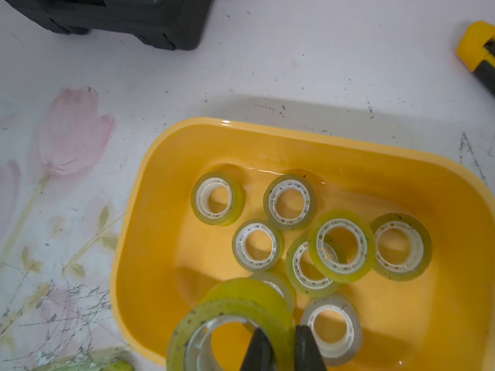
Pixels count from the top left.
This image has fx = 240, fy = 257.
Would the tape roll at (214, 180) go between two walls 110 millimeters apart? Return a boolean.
true
